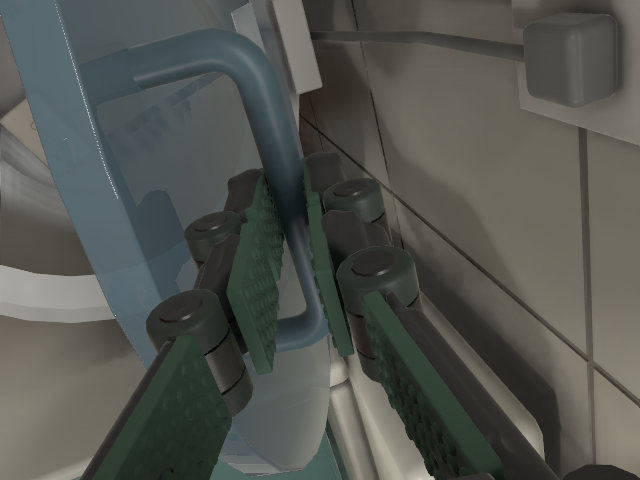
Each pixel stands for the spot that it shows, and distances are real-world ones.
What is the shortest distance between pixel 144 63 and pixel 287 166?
0.158 ft

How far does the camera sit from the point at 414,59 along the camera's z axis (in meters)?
0.45

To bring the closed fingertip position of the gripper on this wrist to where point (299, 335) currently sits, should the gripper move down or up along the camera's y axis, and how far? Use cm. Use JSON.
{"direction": "down", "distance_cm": 3.9}

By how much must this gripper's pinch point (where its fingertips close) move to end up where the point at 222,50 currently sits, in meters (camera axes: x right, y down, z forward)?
(-0.018, -0.045, -0.021)

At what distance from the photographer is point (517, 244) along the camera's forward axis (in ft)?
1.26

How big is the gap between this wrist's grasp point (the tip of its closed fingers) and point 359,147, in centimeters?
55.2

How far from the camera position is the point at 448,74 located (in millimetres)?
397

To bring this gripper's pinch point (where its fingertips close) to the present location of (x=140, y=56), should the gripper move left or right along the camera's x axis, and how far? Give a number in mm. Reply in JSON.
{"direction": "left", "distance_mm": 41}

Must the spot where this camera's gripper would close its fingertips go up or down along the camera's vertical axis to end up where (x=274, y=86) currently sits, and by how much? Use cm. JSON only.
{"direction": "up", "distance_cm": 3.7}

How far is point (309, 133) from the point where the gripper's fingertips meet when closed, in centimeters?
86.7

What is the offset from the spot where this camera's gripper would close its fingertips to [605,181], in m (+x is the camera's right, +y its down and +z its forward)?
(0.149, -0.023, 0.104)

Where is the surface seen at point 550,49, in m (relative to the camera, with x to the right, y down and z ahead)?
(0.095, -0.078, 0.228)

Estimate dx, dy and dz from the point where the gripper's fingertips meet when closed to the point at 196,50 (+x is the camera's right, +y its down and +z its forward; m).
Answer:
(-0.025, -0.045, -0.021)

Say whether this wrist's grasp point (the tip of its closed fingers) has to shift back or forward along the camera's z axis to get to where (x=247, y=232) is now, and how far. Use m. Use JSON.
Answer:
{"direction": "back", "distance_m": 0.029}

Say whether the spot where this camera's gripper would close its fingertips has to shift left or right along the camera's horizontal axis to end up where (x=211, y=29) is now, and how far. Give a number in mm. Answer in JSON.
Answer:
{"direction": "left", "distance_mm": 21}

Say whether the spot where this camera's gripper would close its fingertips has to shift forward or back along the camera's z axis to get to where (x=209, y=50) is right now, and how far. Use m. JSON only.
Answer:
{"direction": "back", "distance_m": 0.021}

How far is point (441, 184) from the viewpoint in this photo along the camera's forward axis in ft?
1.58

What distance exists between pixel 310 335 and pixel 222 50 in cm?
9.8

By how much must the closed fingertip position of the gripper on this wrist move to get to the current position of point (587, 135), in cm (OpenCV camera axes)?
(14.1, -4.6, 10.5)
